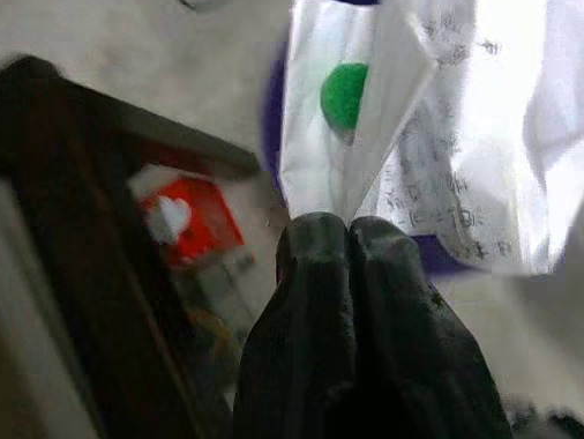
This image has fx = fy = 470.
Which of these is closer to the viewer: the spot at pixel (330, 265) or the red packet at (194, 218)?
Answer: The spot at pixel (330, 265).
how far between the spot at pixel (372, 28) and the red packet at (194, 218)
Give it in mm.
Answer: About 523 mm.
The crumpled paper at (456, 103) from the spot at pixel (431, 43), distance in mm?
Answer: About 17 mm.
